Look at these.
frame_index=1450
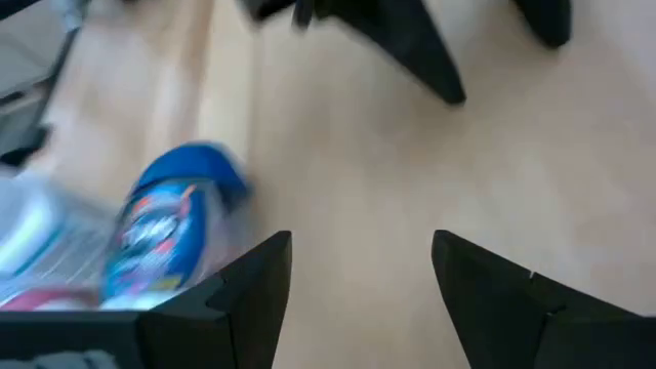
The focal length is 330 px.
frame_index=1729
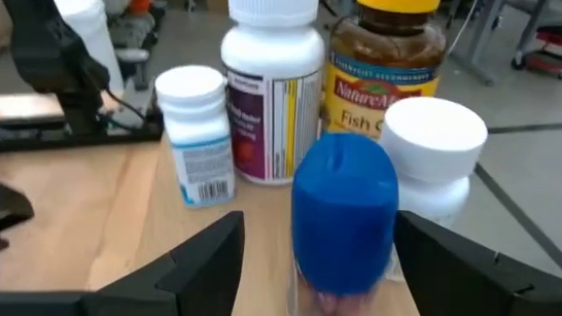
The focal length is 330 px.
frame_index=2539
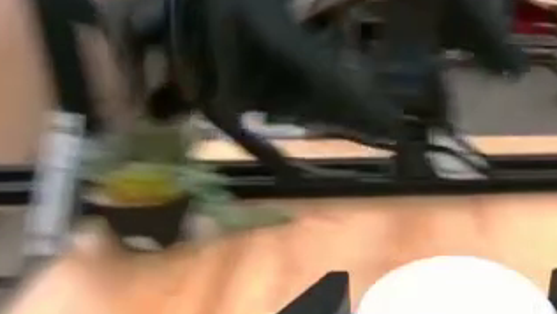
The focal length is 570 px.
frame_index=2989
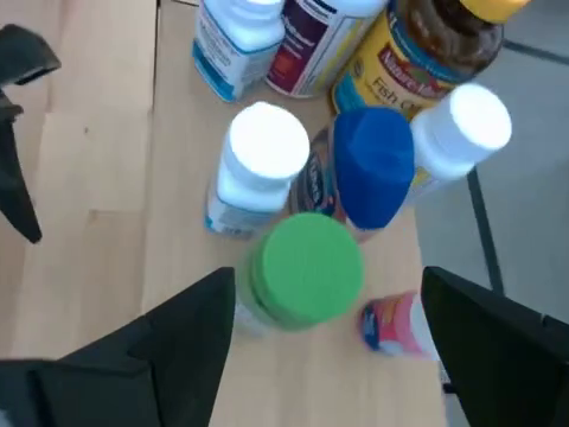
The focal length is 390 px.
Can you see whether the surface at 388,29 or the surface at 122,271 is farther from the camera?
surface at 122,271

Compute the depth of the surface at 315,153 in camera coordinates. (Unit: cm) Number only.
22.5

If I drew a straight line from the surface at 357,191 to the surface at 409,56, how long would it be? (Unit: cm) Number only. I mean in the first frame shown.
6.6

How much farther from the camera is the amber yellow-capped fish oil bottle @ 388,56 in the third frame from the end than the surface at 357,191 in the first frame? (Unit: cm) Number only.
2.5

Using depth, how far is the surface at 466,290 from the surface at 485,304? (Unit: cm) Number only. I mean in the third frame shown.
0.4

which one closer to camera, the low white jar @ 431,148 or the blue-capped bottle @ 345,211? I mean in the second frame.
blue-capped bottle

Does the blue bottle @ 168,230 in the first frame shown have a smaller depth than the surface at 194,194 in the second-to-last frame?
Yes

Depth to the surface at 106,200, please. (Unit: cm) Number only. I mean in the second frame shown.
43.2

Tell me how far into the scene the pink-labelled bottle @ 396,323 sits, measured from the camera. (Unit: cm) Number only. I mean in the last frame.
20.6

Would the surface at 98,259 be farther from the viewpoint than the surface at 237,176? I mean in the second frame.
Yes

